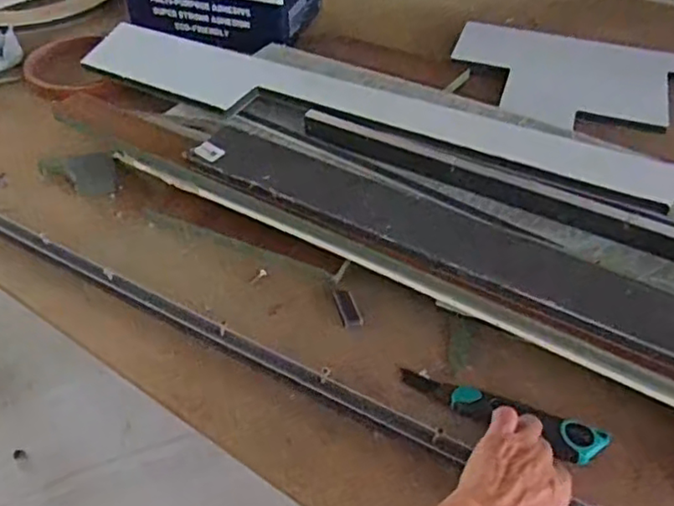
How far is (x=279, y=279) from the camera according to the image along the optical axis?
722 mm

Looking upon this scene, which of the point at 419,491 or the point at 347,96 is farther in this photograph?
the point at 347,96

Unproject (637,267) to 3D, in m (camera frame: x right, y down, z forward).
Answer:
(0.302, 0.015, 0.663)

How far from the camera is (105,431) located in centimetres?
118.6

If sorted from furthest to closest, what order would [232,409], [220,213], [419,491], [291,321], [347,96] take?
[347,96] → [220,213] → [291,321] → [232,409] → [419,491]

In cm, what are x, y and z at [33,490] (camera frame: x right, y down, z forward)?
(-52.4, 41.0, 110.9)

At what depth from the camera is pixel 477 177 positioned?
75.8 centimetres

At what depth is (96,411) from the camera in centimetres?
120.0

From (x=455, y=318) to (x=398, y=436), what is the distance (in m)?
0.14

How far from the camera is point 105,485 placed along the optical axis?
113.9cm

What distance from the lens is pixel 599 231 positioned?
2.341ft

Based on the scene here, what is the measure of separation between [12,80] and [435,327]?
0.74 m

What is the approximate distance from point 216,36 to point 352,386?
0.67 meters

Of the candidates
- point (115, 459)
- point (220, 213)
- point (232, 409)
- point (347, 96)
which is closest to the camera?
point (232, 409)

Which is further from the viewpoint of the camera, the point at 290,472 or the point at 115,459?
the point at 115,459

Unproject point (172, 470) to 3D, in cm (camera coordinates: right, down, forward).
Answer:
(-29.9, 39.5, 117.5)

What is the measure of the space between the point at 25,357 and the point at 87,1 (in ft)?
2.30

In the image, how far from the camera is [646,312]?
2.051 feet

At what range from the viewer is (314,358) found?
65.5 centimetres

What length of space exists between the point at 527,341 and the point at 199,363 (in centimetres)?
32.2

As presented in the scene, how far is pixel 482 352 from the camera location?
64.8cm

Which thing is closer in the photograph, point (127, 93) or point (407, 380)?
point (407, 380)

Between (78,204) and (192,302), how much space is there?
22.4 centimetres
